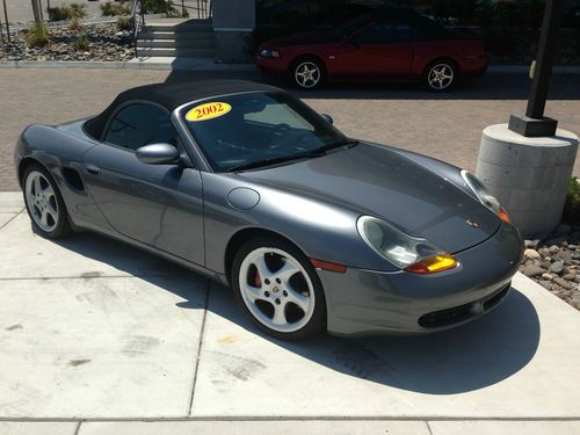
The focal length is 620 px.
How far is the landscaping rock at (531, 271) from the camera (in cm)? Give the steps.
Edges: (521, 268), (543, 273)
Physical size ≈ 17.0 cm
Size in the image = √((543 - 521)² + (273 - 268)²) = 23 px
Depth = focal length × physical size / size in the image = 620 × 17.0 / 23 = 458.3 cm
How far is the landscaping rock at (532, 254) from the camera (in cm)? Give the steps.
Edges: (523, 254), (540, 254)
Physical size ≈ 13.2 cm
Size in the image = 540 - 523 = 17 px
Depth = focal length × physical size / size in the image = 620 × 13.2 / 17 = 481.4 cm
